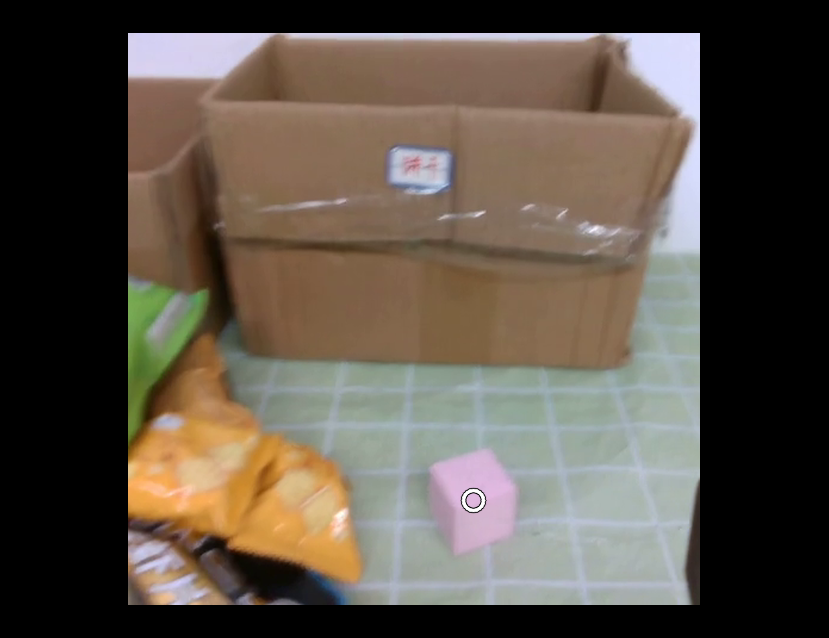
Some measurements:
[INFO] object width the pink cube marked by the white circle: 4.7 centimetres
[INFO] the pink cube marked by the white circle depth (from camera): 36.7 centimetres
